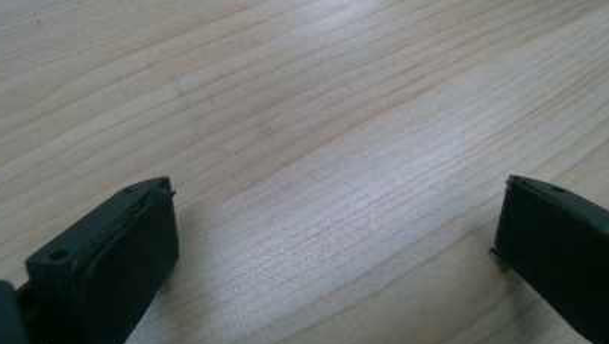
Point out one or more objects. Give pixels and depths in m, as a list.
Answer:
- table [297,102]: 0.120 m

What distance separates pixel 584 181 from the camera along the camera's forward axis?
4.16 inches

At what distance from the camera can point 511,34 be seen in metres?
0.134

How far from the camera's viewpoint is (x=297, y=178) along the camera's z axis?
107 mm

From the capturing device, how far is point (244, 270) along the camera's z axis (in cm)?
9.5

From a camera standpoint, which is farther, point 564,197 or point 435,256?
point 435,256

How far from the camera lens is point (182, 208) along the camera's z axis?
0.339 feet

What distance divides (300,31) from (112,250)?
4.35 inches

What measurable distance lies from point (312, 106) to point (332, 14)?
1.95 inches

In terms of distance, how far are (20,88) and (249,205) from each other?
10.4 cm

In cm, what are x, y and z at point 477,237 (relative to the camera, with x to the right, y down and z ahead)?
(5.2, 1.9, 9.8)

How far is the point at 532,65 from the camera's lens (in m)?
0.127

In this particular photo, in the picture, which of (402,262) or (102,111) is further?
(102,111)

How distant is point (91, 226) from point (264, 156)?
5.9cm

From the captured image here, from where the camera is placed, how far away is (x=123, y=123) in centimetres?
11.7

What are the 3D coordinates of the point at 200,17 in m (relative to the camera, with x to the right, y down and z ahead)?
(-0.045, -0.067, 0.140)

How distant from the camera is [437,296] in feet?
0.299

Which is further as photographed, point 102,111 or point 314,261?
point 102,111
